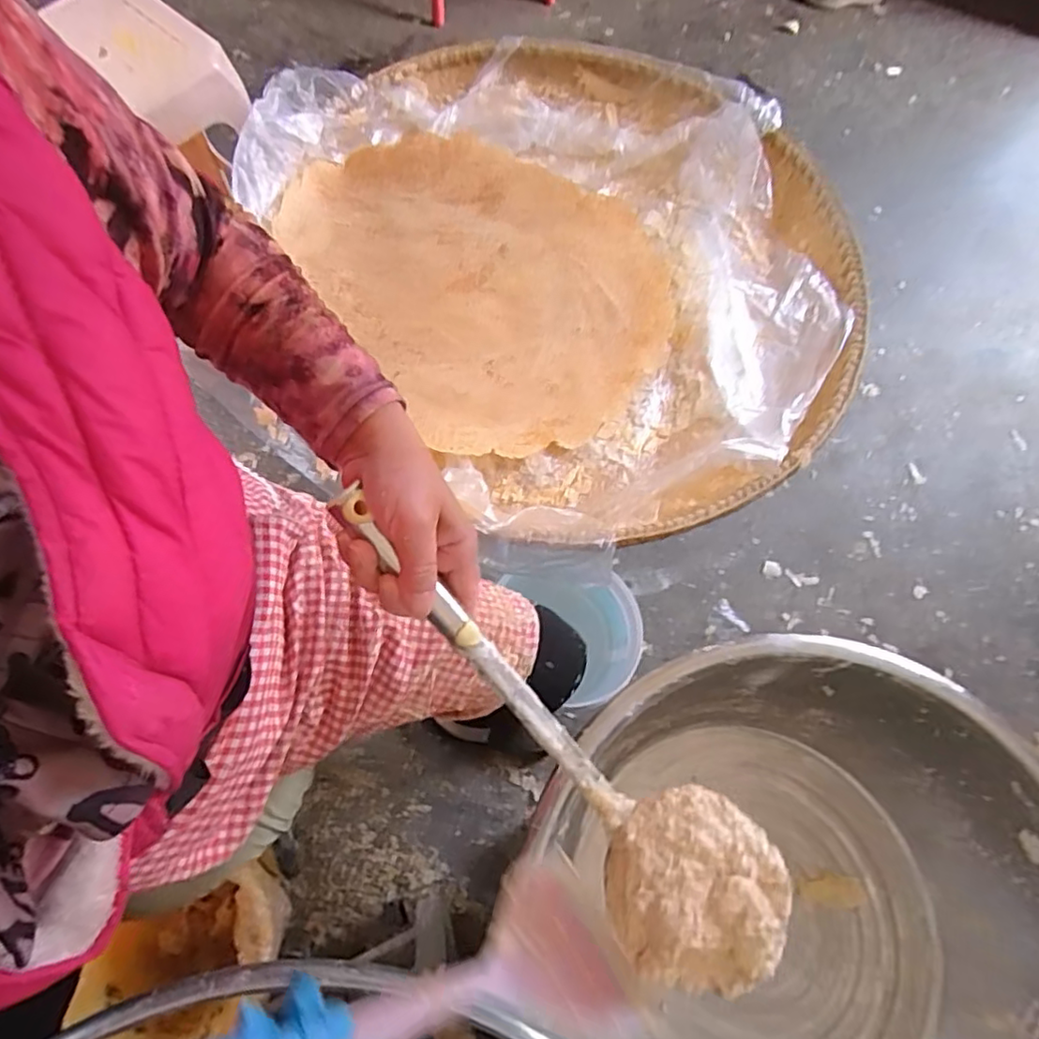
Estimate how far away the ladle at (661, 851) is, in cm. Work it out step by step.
Edge pixels: (356, 484), (682, 991)
Physical size ≈ 36.5 cm
Apparent size = √((682 - 356)² + (991 - 484)²) = 603 px
Focal length ≈ 610 px
Distance from the camera = focal length · physical size / apparent size = 610 · 36.5 / 603 = 36.9 cm
